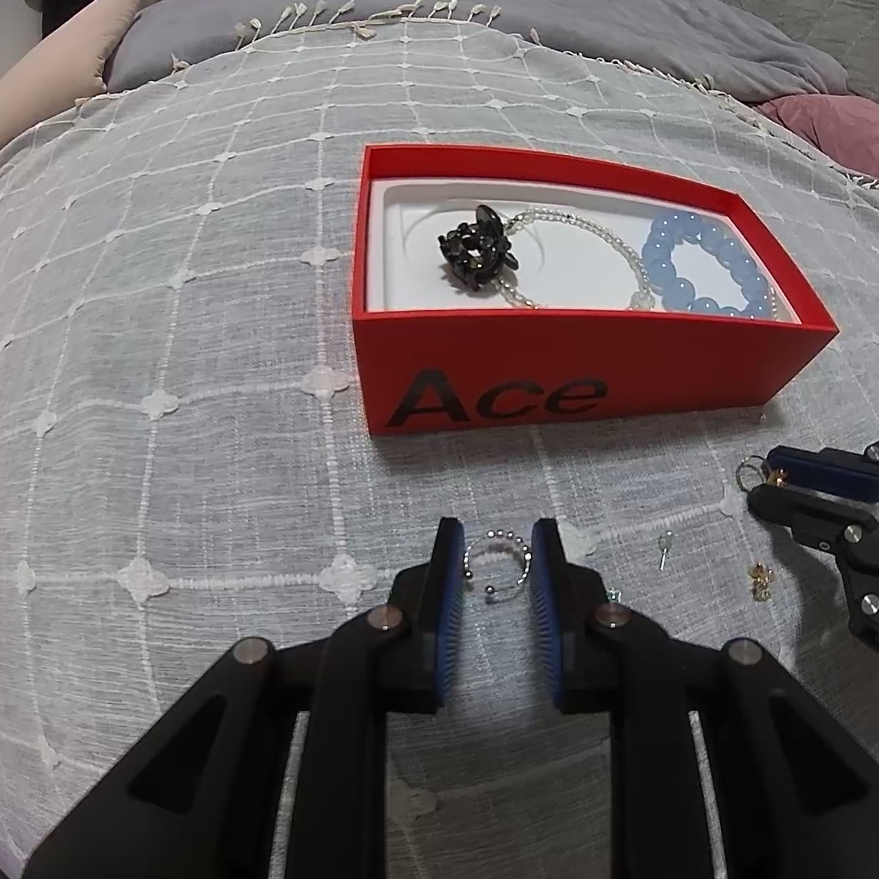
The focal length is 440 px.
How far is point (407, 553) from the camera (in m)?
0.127
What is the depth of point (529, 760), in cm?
10.0
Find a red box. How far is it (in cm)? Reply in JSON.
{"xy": [432, 370], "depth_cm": 11.7}
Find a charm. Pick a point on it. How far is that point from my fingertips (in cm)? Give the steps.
Where the fingertips would meet: pixel (494, 538), depth ≈ 13.1 cm
Charm: pixel (476, 250), depth ≈ 13.1 cm
Ahead = object depth − fingertip depth = 13.1 − 13.1 = 0.0 cm
Right of the fingertips ≈ -0.6 cm
Down from the fingertips ≈ -8.9 cm
Total distance = √(ahead² + right² + down²) = √(0.0² + (-0.6)² + (-8.9)²) = 8.9 cm
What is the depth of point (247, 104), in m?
0.277
